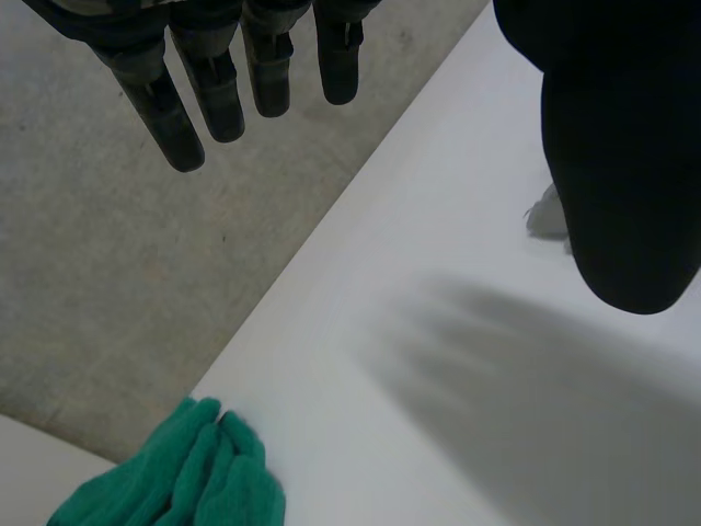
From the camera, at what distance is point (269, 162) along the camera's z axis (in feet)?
2.097

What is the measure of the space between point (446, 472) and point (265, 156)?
53.3 centimetres

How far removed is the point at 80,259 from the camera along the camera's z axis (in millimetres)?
574

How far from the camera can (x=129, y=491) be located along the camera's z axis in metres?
0.335

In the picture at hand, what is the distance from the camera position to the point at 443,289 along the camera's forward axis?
29.9 centimetres

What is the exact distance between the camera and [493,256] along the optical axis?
0.912ft

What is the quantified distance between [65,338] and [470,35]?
0.747 metres

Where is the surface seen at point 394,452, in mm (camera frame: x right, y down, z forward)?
(24, 104, 239)

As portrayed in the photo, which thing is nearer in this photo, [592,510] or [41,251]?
[592,510]

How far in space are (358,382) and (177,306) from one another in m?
0.412

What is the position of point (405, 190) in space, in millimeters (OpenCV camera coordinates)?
(59, -83, 466)

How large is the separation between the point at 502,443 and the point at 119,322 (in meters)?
0.570

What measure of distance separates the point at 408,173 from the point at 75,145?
42.8cm

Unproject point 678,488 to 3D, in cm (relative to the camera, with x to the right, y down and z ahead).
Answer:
(10.5, 7.1, 13.7)

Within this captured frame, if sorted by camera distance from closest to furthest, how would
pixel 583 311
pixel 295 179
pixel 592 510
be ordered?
pixel 592 510 → pixel 583 311 → pixel 295 179

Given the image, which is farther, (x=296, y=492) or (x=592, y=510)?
(x=296, y=492)

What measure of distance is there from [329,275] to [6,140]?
0.434 meters

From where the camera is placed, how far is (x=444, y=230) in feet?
1.136

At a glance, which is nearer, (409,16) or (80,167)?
(80,167)

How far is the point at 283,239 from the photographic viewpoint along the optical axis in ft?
2.183

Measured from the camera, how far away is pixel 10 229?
541 millimetres

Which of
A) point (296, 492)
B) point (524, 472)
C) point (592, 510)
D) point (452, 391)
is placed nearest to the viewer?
point (592, 510)

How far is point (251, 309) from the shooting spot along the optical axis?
66.4 cm
